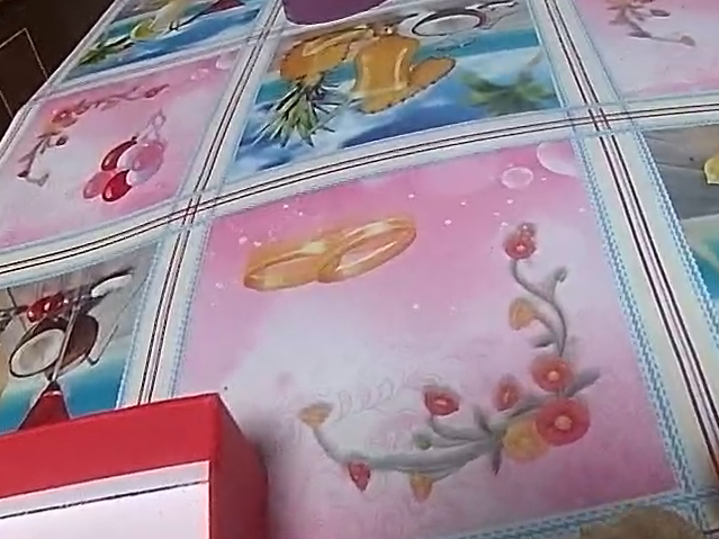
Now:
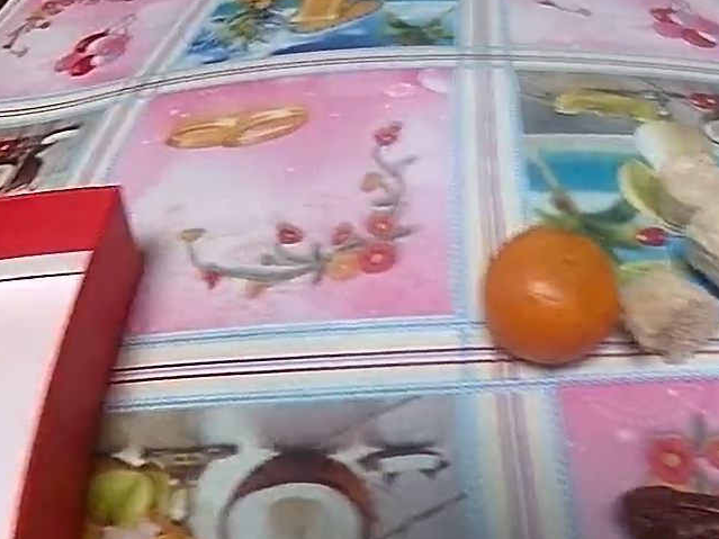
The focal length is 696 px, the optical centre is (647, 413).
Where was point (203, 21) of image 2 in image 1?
[247, 112]
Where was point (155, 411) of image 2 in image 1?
out of view
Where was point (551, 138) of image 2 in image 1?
[714, 221]
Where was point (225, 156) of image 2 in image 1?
[326, 296]
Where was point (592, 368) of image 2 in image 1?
out of view
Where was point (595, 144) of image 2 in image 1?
out of view
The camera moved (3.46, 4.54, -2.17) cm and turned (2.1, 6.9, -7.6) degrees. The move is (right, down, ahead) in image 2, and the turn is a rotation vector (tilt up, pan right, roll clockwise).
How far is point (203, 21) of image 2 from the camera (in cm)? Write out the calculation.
Same point in image 1: (247, 112)
Lens distortion: too large to triangulate
Estimated depth ≈ 23.7 cm
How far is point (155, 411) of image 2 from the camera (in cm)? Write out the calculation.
Same point in image 1: out of view, so can't triangulate
Estimated depth ≈ 13.2 cm
